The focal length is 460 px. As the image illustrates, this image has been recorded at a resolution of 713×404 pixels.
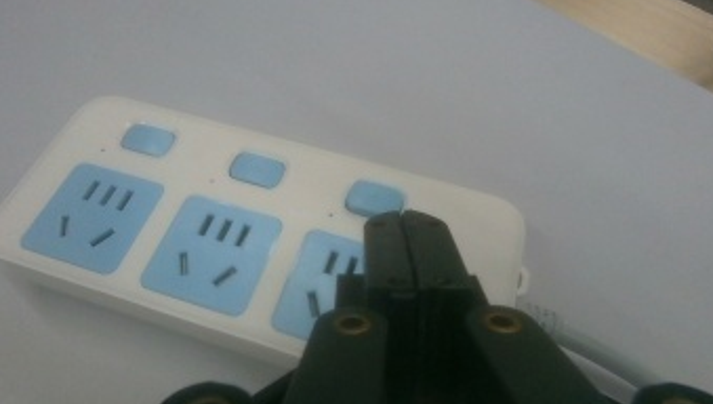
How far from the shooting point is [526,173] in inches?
7.75

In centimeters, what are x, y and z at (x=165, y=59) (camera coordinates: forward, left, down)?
(22.5, 9.3, -6.9)

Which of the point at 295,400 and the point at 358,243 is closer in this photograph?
the point at 295,400

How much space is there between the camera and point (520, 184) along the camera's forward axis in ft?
0.636

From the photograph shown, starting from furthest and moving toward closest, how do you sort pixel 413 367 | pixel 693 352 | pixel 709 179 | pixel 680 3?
pixel 680 3, pixel 709 179, pixel 693 352, pixel 413 367

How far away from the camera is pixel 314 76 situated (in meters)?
0.222

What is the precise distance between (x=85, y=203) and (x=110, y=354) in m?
0.052

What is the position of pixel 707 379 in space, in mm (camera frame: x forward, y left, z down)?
(154, -122, 62)

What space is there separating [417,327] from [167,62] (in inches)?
7.83

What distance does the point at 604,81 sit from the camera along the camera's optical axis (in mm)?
227

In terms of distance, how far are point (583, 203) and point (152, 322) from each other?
0.174 m

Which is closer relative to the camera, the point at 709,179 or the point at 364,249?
the point at 364,249

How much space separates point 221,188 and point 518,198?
0.118m

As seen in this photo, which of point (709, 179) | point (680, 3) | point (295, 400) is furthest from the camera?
point (680, 3)

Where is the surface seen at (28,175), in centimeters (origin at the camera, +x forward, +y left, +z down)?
(15.6, 11.1, -0.9)

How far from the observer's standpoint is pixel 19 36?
9.08 inches

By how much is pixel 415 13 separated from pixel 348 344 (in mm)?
221

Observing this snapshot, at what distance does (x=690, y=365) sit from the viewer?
6.16 inches

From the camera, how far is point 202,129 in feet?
0.548

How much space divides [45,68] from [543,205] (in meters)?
0.237

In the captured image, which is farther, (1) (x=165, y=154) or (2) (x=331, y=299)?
(1) (x=165, y=154)

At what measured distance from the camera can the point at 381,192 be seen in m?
0.154

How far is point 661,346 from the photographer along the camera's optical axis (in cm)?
16.0
